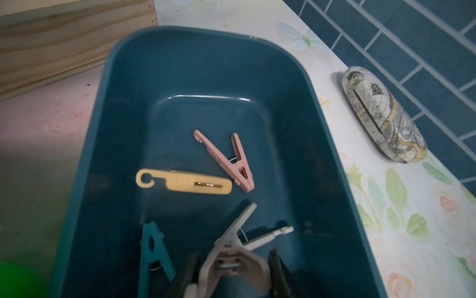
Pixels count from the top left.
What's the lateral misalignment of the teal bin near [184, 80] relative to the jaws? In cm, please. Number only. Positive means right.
-5.0
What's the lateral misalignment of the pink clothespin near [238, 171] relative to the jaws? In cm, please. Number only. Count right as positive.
0.6
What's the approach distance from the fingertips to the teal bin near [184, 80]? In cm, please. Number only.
12.8
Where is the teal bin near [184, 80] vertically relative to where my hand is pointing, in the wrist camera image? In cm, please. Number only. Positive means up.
7.9
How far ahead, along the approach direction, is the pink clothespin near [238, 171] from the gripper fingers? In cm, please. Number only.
7.6
